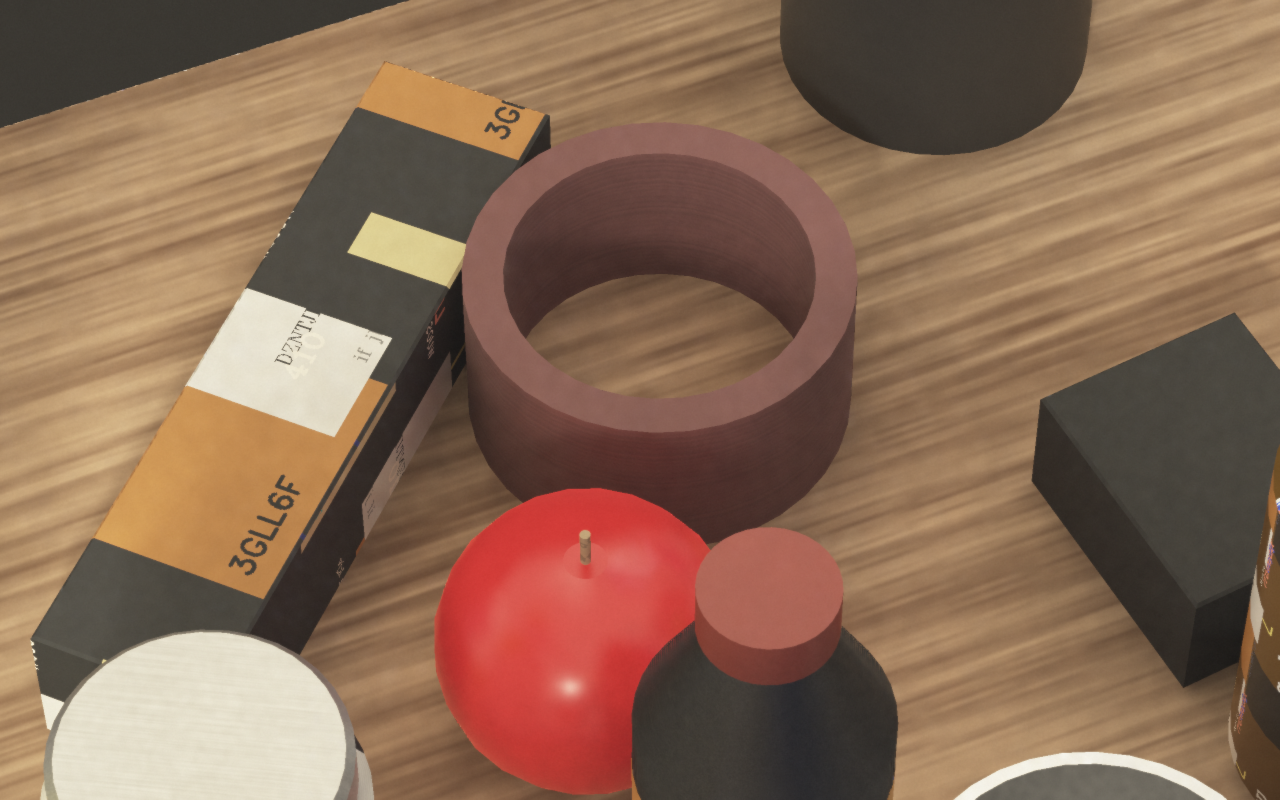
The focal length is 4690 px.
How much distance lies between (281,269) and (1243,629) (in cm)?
24.9

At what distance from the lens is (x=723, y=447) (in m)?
1.117

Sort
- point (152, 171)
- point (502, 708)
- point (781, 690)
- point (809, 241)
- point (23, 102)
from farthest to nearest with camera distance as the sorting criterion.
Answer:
point (23, 102) > point (152, 171) > point (809, 241) > point (502, 708) > point (781, 690)

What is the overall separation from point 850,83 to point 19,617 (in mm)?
256

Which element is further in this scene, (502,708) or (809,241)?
(809,241)

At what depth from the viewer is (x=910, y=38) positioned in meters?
1.186

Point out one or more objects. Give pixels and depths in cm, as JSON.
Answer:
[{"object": "box", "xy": [1170, 485], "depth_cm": 111.4}]

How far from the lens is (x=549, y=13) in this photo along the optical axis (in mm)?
1251

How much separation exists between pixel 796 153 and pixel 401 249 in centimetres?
12.5

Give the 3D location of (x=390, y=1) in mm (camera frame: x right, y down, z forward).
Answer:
(-85, -136, 1597)

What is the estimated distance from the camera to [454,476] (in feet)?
3.805

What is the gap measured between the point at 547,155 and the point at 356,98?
0.093 meters

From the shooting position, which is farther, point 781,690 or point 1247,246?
point 1247,246

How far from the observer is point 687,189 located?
1.170 metres

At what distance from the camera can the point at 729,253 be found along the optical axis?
1184 mm

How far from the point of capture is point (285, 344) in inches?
44.66

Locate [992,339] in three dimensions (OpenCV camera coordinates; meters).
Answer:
(0.089, -0.015, 1.185)

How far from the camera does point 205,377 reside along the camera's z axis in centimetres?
112.8
